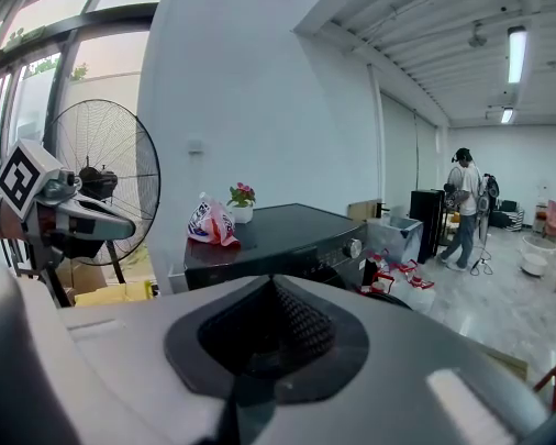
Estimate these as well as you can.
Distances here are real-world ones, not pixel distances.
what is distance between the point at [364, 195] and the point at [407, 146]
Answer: roughly 168.9 cm
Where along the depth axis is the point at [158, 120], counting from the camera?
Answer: roughly 74.3 cm
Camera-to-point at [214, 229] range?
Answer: roughly 41.4 cm
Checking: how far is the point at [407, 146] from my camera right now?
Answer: roughly 220.4 cm
